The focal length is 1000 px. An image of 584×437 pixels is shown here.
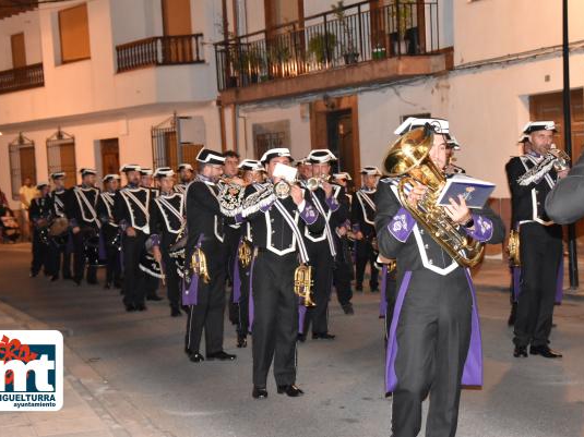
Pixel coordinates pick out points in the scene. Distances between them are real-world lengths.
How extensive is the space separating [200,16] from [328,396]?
63.4 ft

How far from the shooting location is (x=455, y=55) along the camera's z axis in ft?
61.3

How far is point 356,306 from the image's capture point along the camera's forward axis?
43.7 feet

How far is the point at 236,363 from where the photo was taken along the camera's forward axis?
9755 mm

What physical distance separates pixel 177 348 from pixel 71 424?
3.78 meters

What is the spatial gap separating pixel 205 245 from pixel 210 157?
0.89 meters

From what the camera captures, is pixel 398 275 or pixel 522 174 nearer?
pixel 398 275

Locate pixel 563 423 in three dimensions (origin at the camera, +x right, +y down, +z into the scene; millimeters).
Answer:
(1902, 1436, 7002)

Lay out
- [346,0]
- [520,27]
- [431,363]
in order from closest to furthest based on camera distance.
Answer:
[431,363] < [520,27] < [346,0]

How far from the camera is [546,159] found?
9176 mm

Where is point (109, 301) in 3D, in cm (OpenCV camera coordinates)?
(-278, 127, 1522)

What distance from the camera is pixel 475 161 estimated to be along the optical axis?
18611mm

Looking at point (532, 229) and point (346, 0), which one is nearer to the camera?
point (532, 229)

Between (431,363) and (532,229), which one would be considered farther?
(532,229)

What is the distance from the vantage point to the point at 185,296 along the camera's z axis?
9.94m

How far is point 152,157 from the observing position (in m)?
28.3

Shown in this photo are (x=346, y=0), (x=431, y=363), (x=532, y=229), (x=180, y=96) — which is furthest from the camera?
(x=180, y=96)

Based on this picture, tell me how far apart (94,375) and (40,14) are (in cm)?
2422

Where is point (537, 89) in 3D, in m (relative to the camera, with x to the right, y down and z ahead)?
(4.15, -2.18, 16.90)

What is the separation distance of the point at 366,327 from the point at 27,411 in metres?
5.16

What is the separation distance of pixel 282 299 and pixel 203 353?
107 inches

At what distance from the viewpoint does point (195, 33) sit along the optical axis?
2643cm

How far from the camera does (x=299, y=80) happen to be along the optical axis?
2233cm
